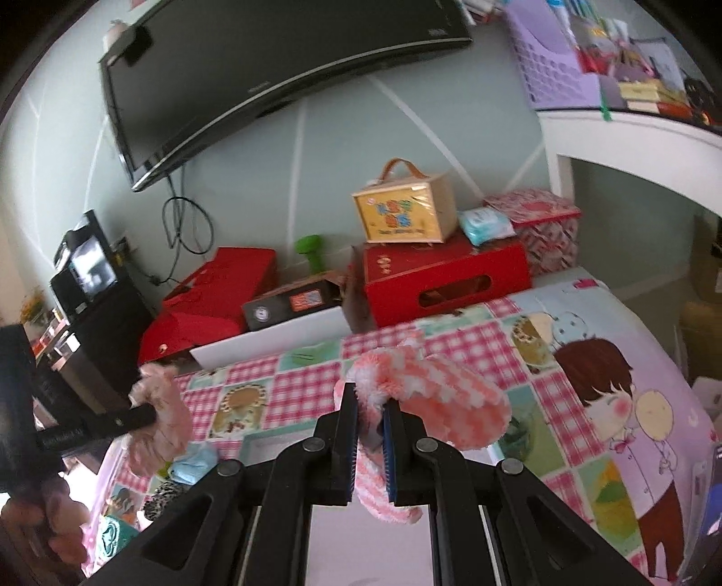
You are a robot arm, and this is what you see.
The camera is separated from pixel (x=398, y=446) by 7.7 centimetres.
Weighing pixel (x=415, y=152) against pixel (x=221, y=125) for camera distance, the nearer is pixel (x=221, y=125).
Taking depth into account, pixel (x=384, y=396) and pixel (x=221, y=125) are 62.3 centimetres apart.
